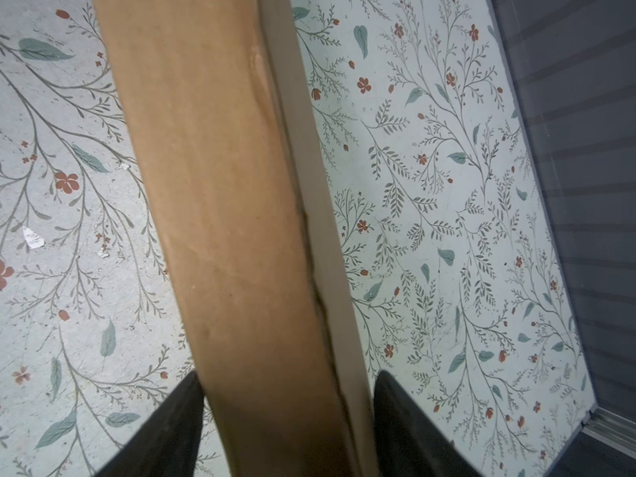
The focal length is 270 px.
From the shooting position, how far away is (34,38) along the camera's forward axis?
6.58 inches

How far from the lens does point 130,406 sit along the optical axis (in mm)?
204

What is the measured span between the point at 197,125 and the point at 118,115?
0.615ft

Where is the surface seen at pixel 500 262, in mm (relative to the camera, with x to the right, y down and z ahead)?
(252, 32, 407)

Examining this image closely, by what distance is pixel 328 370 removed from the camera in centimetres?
7.6

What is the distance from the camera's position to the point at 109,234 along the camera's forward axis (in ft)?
0.633

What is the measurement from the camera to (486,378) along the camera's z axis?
400 mm

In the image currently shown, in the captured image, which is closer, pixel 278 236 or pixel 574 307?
pixel 278 236

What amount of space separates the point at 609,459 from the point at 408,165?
0.627 meters

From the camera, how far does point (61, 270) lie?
0.179 metres

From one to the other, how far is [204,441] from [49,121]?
27.1 cm

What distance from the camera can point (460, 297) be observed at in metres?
0.373

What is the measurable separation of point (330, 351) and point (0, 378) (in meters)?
0.251

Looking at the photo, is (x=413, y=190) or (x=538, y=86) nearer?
(x=413, y=190)

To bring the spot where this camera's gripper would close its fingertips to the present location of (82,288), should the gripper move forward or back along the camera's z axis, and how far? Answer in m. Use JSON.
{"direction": "forward", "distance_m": 0.091}

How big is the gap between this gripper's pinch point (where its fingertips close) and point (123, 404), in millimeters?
195

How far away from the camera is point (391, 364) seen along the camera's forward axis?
32.4 centimetres

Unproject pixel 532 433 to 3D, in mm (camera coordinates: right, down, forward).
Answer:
(320, 274, 451)

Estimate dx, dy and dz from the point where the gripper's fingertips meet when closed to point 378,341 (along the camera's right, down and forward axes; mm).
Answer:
(78, 60, 220)

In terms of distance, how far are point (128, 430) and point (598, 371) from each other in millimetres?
745

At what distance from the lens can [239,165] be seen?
0.069 metres

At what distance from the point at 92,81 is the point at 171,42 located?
19.0cm

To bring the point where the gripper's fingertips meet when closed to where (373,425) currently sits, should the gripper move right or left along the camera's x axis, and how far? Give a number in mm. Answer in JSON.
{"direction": "right", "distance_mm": 32}

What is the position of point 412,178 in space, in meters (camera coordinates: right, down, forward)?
(0.109, -0.067, 0.331)

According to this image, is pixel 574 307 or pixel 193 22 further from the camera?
pixel 574 307

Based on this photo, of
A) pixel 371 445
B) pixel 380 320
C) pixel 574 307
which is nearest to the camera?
pixel 371 445

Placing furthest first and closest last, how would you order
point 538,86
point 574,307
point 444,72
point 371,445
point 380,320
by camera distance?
point 574,307 > point 538,86 > point 444,72 > point 380,320 > point 371,445
